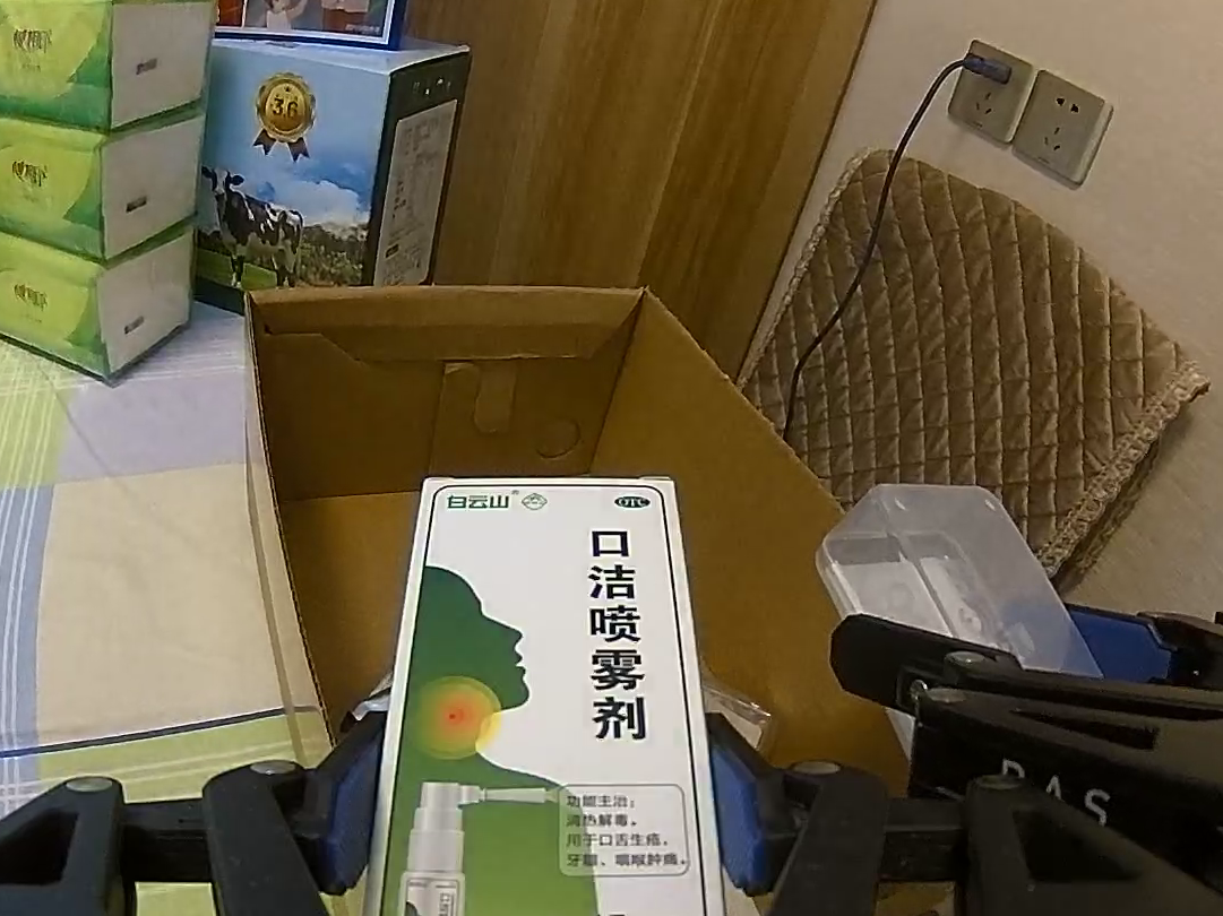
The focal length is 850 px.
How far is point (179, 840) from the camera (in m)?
0.09
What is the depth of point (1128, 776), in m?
0.09
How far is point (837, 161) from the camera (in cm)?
83.2
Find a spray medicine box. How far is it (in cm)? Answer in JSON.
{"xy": [554, 711], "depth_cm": 13.8}
